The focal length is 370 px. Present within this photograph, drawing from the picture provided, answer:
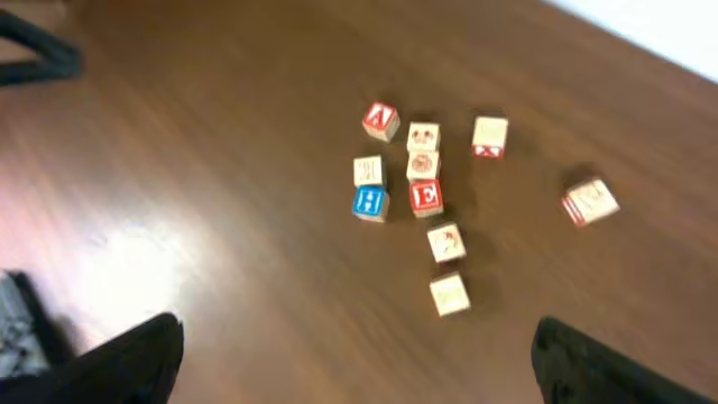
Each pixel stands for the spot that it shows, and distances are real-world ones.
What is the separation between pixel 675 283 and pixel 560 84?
0.740 ft

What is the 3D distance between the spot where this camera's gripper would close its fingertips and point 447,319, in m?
0.300

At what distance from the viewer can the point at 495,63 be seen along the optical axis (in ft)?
1.402

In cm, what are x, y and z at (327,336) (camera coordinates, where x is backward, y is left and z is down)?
(-39.3, 3.1, 14.7)

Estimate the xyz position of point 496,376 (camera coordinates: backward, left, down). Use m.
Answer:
(-0.343, -0.133, 0.167)

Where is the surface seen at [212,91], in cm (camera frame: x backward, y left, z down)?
(-52.8, 20.8, -15.9)

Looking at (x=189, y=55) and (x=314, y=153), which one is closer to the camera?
(x=314, y=153)

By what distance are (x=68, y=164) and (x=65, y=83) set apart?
0.161 meters

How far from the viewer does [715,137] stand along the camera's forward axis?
348 millimetres

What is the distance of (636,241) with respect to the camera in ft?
1.125

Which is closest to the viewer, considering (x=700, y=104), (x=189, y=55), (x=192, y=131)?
(x=700, y=104)

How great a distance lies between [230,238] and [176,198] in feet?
0.352

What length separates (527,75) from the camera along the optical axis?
0.413 m

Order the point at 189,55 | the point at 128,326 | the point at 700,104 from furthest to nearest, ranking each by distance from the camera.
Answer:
the point at 189,55, the point at 128,326, the point at 700,104

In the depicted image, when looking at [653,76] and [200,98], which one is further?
[200,98]

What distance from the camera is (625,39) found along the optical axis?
0.394 m

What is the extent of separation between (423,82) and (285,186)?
213 mm

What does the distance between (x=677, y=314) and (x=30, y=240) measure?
805 millimetres

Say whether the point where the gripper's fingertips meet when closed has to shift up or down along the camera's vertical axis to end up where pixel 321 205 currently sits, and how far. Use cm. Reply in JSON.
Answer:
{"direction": "up", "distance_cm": 2.9}

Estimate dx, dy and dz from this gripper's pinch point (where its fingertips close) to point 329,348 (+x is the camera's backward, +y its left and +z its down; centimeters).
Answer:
(-29.5, 2.8, 12.4)

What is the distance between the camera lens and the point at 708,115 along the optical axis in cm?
35.5

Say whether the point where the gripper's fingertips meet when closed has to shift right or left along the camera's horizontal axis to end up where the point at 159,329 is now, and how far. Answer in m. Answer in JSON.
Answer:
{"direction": "left", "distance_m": 0.046}

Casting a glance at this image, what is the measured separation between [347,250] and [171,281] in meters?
0.235

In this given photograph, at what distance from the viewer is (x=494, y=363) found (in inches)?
13.64

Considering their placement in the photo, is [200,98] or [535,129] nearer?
[535,129]

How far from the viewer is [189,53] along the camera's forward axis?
0.561 m

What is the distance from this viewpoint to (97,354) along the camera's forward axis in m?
0.069
